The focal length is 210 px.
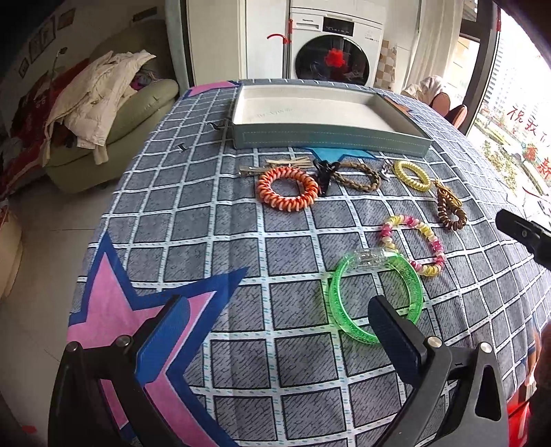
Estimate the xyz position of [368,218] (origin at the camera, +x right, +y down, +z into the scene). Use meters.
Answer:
(0.085, -0.016, 0.186)

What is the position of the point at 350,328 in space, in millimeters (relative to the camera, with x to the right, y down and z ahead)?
(47, 60, 121)

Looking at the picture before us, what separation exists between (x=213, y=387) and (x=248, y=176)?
19.2 centimetres

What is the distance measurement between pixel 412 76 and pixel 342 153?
54.46 inches

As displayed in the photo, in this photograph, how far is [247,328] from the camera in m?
0.130

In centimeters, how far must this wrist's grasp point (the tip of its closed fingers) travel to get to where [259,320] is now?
2.5

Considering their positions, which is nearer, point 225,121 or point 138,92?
point 225,121

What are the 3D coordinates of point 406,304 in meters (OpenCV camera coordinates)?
(0.100, 0.054, 0.138)

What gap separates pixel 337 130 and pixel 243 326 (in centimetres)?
23.5

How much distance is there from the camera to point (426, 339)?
6.2 cm

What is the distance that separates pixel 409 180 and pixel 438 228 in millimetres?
69

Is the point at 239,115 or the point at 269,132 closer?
the point at 269,132

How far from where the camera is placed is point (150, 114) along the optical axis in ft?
2.339

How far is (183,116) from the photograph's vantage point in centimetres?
32.8

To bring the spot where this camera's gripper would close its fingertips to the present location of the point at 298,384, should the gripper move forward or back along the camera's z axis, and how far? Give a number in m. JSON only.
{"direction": "back", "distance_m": 0.023}

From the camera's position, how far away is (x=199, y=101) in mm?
377

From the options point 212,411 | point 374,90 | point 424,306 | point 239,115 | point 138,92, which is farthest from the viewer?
point 138,92

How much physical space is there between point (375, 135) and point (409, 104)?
42.9 centimetres

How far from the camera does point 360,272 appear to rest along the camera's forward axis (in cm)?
15.5

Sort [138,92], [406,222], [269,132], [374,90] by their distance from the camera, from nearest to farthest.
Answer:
[406,222] < [269,132] < [374,90] < [138,92]

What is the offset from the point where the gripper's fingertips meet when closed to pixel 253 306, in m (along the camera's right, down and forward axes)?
(-0.016, 0.014, 0.009)

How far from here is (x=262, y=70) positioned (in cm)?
108.4

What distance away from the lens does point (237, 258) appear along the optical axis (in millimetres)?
160

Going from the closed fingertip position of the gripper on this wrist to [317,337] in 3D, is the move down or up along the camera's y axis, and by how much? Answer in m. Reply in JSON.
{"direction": "down", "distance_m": 0.033}

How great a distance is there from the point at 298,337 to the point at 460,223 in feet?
0.686

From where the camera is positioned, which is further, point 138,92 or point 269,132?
point 138,92

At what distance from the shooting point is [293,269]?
0.155 meters
